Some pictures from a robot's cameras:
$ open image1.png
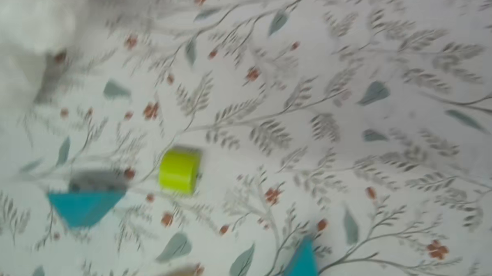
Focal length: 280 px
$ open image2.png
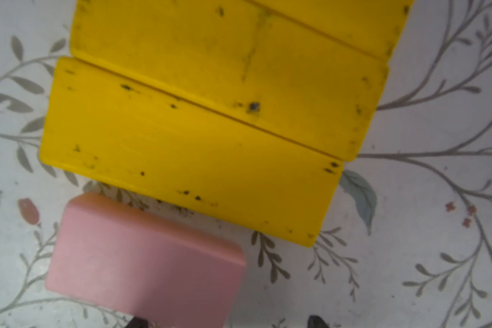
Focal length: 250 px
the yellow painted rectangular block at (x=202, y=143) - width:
0.029 m
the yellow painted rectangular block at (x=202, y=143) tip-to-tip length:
0.089 m
